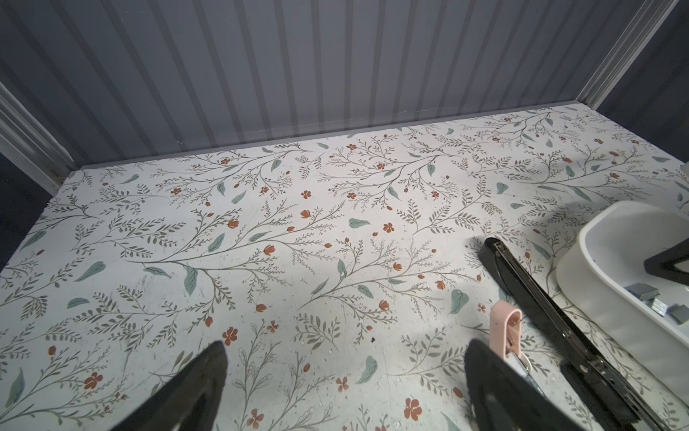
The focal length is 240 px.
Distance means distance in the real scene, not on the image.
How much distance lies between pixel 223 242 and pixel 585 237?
44.7cm

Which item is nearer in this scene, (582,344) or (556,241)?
(582,344)

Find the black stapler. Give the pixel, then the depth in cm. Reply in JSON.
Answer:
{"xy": [540, 310], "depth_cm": 25.9}

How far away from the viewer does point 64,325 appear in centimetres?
26.7

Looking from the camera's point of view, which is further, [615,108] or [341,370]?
[615,108]

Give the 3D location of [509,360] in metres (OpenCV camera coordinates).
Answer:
(0.159, 0.131, 0.233)

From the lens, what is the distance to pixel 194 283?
0.300 meters

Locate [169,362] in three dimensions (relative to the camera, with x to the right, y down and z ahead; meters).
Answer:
(-0.179, 0.140, 0.247)

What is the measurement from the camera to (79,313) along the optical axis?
0.276 metres

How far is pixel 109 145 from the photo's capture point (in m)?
0.454

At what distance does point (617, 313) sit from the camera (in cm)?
24.8

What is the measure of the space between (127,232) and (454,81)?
2.141ft

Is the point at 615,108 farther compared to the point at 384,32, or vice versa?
the point at 615,108

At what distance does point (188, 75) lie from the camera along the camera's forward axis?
16.03 inches

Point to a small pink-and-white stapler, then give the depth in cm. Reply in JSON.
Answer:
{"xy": [504, 328], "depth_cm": 21.3}

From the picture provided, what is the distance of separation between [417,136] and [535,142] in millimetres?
242

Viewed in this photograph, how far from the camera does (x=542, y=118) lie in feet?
1.809

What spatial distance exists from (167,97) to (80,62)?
10.8 cm

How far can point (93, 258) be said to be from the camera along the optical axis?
1.046 feet
